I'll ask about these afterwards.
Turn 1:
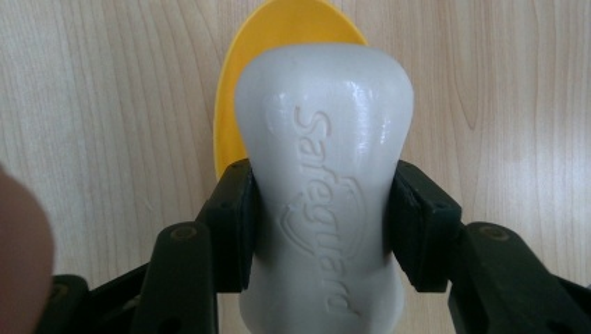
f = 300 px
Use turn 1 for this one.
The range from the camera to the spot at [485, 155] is 20.2 centimetres.
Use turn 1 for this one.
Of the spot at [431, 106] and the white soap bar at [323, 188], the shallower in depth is the white soap bar at [323, 188].
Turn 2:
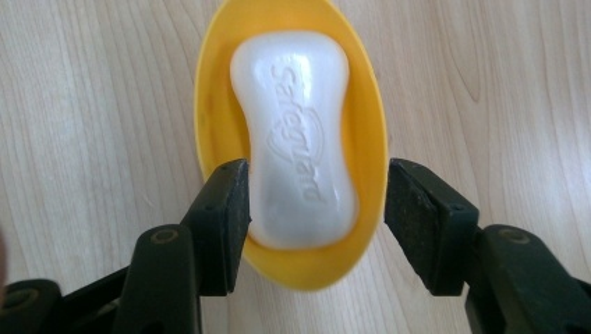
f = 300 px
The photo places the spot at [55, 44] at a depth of 16.7 centimetres.
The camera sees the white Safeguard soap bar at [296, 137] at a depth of 11.8 centimetres.
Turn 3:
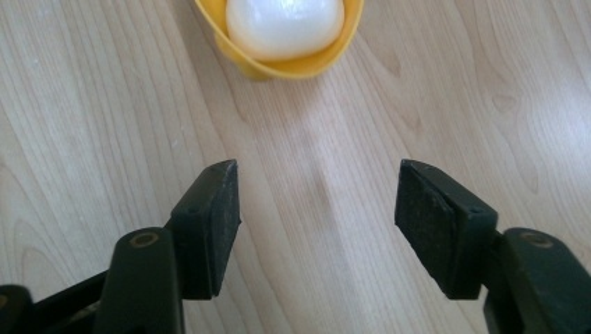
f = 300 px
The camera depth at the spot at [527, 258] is 5.9 centimetres.
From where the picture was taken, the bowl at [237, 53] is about 12.8 centimetres away.
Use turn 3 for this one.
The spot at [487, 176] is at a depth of 18.1 centimetres.
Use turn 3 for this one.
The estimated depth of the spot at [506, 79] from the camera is 18.5 centimetres.
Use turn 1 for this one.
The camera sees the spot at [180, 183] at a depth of 16.9 centimetres.
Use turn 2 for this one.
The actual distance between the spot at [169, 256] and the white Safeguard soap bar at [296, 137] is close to 7.1 centimetres.
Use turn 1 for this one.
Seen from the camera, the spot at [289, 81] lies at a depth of 6.8 centimetres.
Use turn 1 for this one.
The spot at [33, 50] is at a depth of 15.3 centimetres.
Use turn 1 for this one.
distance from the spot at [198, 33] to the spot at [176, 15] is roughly 1.5 centimetres
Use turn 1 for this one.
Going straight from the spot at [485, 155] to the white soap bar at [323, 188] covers 17.9 centimetres.
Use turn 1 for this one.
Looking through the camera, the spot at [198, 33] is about 16.6 centimetres away.
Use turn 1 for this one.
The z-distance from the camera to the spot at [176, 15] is 16.4 centimetres.
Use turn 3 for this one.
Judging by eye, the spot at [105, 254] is 16.2 centimetres from the camera.
